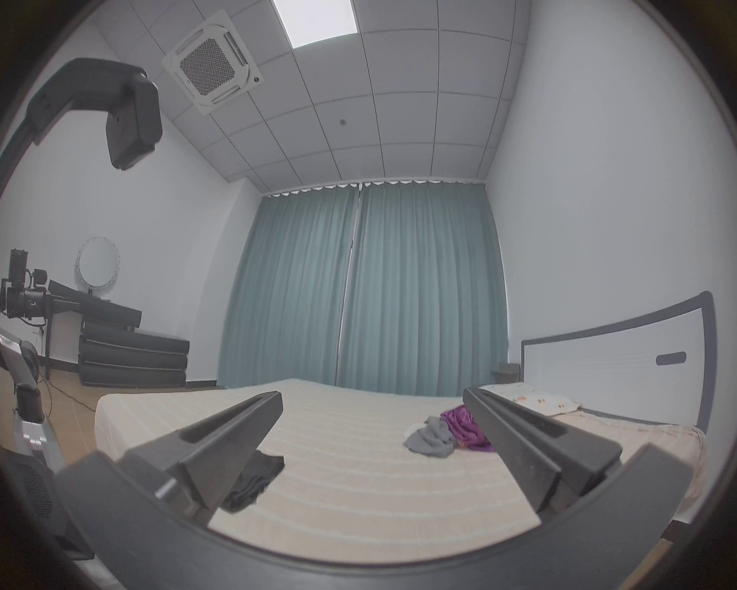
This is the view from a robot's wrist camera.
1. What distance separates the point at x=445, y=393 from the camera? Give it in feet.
5.5 feet
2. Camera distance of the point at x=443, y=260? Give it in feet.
6.7 feet
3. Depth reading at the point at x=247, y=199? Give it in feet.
8.2 feet
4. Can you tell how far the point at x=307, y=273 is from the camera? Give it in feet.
7.4 feet
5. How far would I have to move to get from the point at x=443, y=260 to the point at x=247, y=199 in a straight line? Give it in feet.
9.3 feet
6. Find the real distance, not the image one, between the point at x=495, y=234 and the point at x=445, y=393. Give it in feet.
5.9 feet
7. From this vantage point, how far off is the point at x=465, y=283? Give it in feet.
6.3 feet
